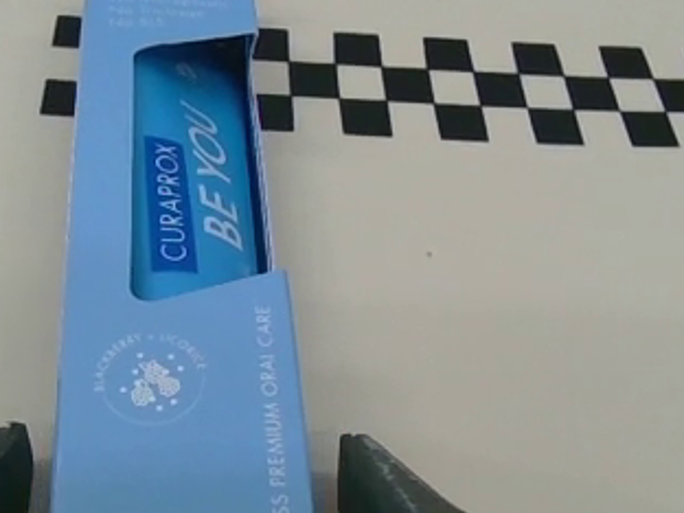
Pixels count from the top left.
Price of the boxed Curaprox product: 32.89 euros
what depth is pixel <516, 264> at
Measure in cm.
19.6

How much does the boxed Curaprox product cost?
The boxed Curaprox product costs 32.89 euros.

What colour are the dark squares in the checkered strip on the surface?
The dark squares are black.

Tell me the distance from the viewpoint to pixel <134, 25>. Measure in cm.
17.4

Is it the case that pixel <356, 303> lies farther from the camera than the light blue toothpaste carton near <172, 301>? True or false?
True.

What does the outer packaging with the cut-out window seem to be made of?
It seems to be made of thin printed cardboard.

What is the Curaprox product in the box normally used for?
It is normally used for oral care, such as cleaning teeth.

